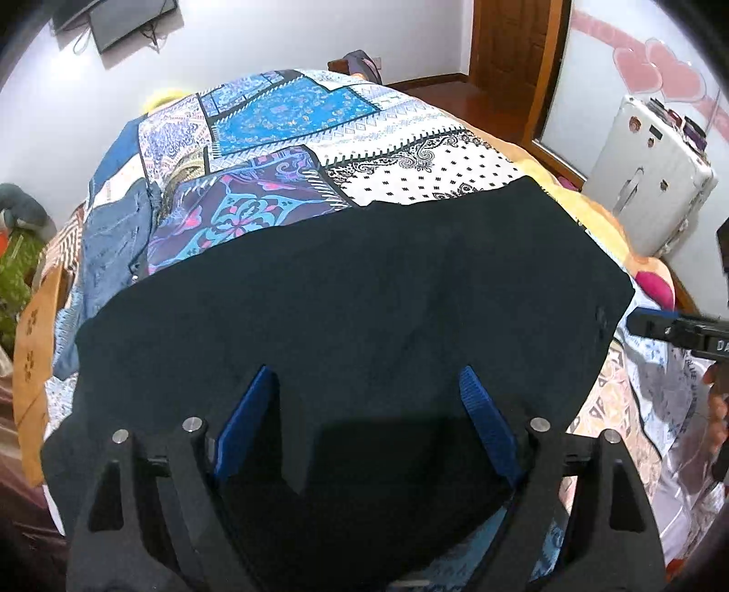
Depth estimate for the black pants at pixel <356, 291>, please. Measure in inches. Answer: 5.8
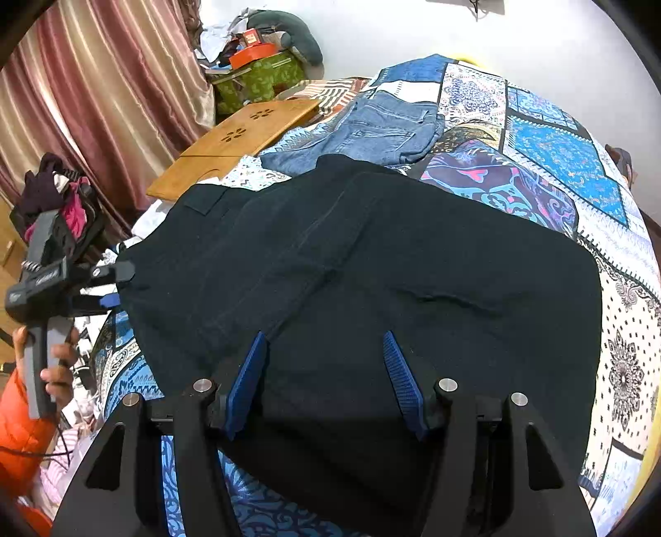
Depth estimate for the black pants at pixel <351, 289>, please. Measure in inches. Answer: 5.5
